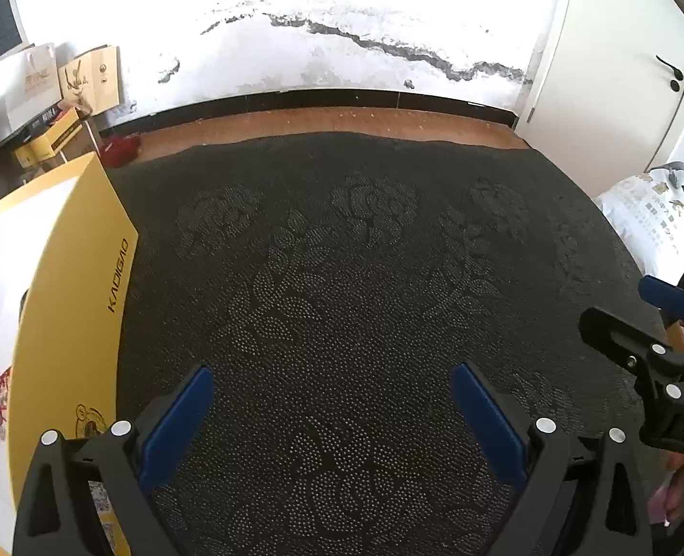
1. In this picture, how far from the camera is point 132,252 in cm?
22.9
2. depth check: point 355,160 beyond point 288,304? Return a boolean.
True
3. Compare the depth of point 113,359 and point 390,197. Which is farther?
point 390,197
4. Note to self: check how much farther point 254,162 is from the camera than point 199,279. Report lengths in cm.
9.3
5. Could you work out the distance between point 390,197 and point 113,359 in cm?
29.8
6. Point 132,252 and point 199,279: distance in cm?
8.4
